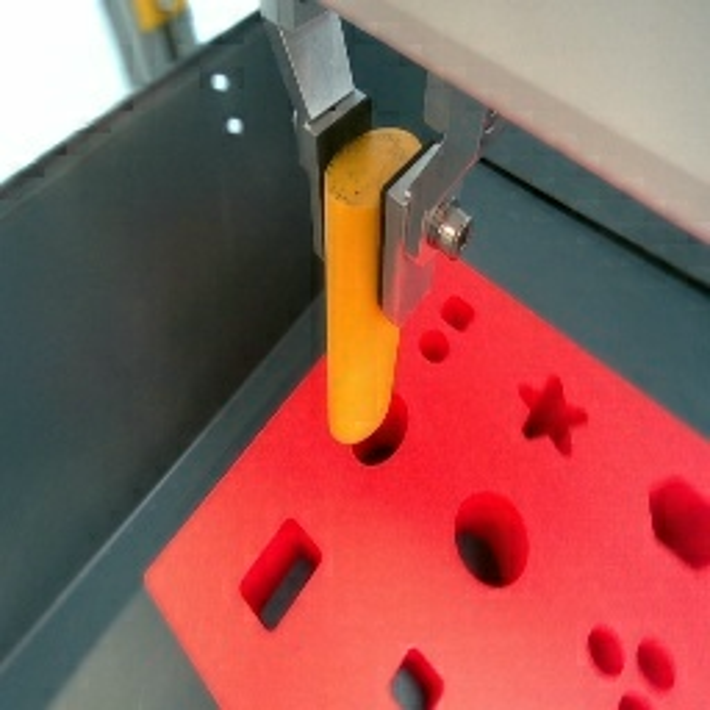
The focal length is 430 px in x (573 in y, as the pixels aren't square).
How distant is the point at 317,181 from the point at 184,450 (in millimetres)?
203

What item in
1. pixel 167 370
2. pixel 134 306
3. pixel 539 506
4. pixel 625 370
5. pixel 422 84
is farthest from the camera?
pixel 422 84

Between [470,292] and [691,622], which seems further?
[470,292]

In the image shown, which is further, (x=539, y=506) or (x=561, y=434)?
(x=561, y=434)

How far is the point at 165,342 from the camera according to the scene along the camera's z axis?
257 mm

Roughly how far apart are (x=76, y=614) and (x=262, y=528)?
12.5 cm

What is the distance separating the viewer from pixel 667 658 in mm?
184

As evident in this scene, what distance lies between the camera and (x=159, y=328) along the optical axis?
252 millimetres

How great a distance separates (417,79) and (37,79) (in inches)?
10.64

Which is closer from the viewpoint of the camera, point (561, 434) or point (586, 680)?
point (586, 680)

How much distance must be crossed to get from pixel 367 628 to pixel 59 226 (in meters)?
0.199

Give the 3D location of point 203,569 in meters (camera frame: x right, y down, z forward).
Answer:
(-0.068, 0.077, 0.205)

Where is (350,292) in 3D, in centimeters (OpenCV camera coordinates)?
(0.1, -1.5, 14.0)

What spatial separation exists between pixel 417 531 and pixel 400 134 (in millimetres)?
140

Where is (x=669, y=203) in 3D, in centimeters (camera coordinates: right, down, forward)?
(4.6, -1.6, 6.1)

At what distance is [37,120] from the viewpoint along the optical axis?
250 millimetres

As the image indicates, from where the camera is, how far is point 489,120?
98 millimetres

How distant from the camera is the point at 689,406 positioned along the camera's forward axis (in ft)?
0.958

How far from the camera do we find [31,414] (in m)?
0.213

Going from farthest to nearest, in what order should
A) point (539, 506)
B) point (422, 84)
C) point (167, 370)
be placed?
point (422, 84), point (167, 370), point (539, 506)

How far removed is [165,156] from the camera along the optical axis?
0.230m

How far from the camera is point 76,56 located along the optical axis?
0.255 metres

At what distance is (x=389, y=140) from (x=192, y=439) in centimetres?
21.5
